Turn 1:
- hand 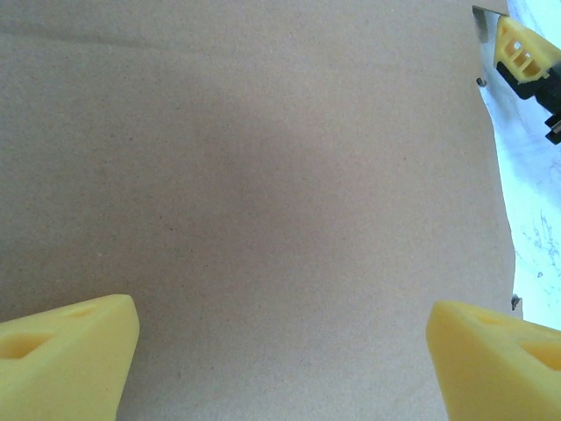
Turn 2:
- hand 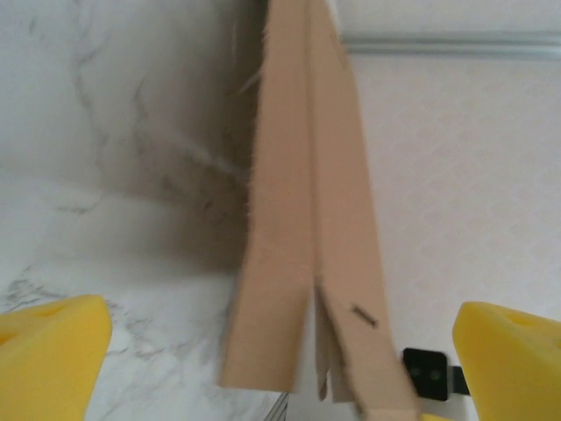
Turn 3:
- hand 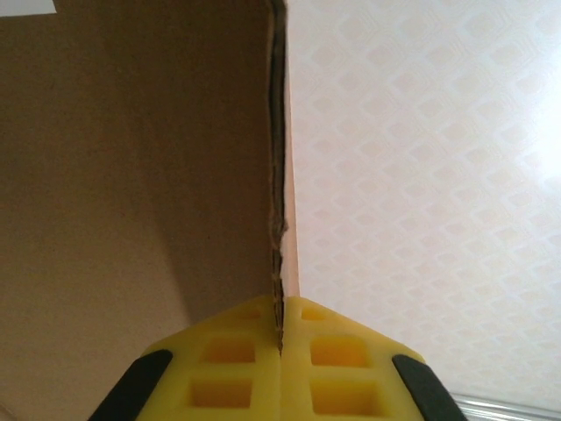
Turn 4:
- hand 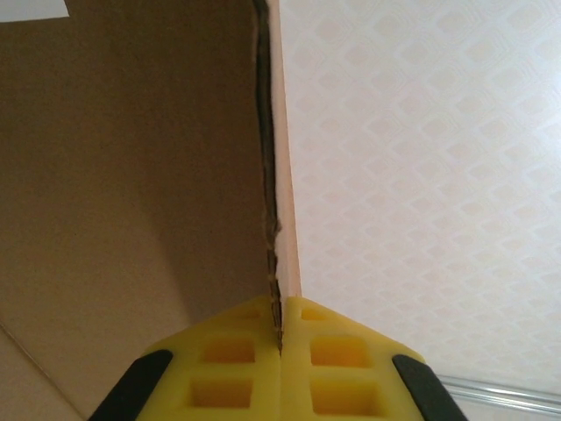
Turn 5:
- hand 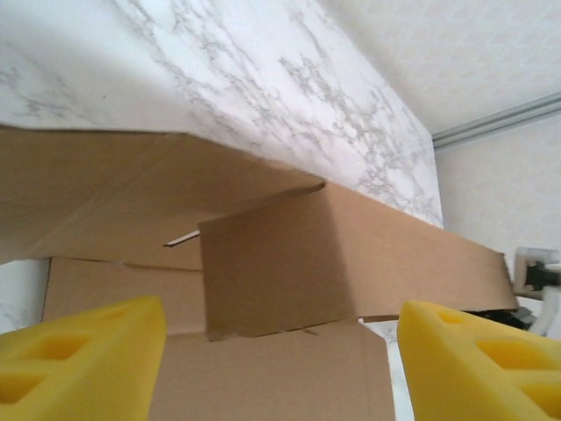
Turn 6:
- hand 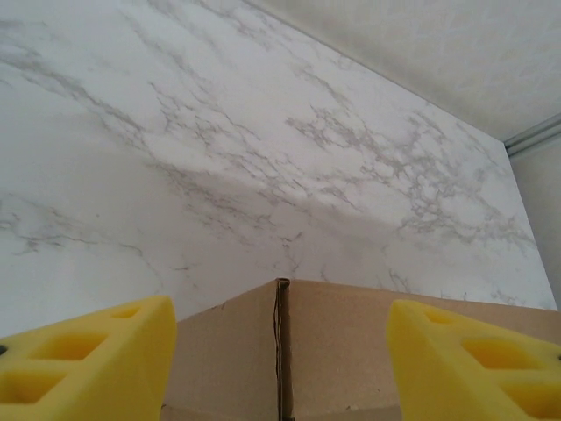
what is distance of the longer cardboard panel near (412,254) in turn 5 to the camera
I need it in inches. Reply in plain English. About 6.3 in.
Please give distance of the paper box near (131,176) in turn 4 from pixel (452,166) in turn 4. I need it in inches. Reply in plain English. Close to 18.9 in.
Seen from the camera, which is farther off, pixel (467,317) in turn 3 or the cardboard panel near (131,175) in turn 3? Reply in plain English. Pixel (467,317) in turn 3 is the farther one.
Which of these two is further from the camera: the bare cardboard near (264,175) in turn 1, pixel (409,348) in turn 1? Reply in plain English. The farther one is pixel (409,348) in turn 1.
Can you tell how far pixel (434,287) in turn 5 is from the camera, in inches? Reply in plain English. Approximately 6.6 in.
